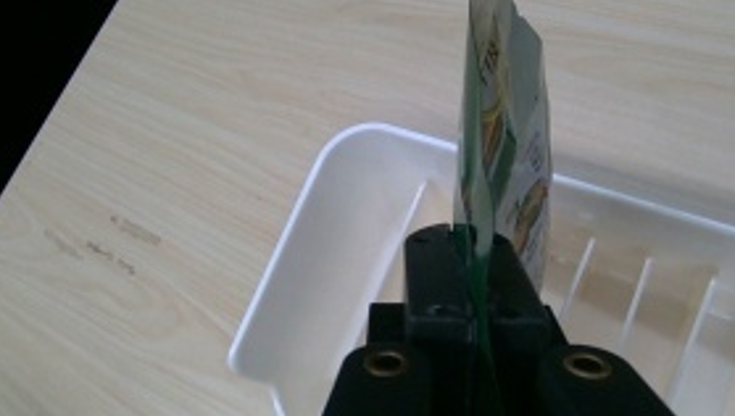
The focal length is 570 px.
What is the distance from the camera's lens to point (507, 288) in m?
0.086

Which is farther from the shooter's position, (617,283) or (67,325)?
(67,325)

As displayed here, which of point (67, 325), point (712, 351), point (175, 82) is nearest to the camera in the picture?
point (712, 351)

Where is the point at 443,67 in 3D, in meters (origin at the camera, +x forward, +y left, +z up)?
(0.356, -0.048, 0.087)

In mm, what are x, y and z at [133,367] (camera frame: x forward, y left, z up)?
(369, 149, -102)

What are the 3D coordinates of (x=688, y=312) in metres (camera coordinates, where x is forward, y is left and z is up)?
(0.258, -0.150, -0.048)

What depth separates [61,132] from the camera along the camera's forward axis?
461mm

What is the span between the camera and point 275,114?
0.391 metres

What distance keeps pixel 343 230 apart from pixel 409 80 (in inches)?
5.13

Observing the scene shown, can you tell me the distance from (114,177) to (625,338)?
1.169ft

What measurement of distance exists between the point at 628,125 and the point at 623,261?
0.283ft

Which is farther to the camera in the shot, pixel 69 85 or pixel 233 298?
pixel 69 85

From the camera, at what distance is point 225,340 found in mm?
351

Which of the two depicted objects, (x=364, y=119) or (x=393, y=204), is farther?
(x=364, y=119)

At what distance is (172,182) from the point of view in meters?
0.404

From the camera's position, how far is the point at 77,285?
407 mm

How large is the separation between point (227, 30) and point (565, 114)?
0.254 m

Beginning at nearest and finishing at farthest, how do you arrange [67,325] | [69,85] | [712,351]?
[712,351]
[67,325]
[69,85]

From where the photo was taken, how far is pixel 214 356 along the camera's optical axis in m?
0.350

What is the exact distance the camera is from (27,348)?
40.6 centimetres

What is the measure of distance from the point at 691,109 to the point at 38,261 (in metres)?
0.441

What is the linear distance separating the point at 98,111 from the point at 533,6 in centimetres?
33.0

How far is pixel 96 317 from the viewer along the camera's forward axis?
39.2 cm
